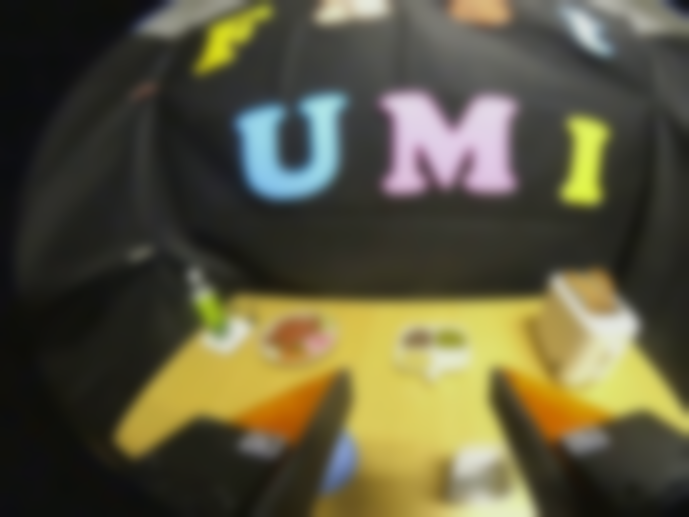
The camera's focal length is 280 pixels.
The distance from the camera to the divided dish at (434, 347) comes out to 546 millimeters.
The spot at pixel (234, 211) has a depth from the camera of 840 millimeters.
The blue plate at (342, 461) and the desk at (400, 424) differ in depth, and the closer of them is the blue plate.
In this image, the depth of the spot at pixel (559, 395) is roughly 80 millimeters.
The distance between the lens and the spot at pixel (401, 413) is 410 millimeters.
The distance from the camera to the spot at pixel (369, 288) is 839 millimeters.
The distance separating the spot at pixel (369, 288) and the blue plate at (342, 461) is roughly 582 millimeters.
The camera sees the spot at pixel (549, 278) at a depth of 690 millimeters.
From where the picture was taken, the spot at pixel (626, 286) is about 626 millimeters away.
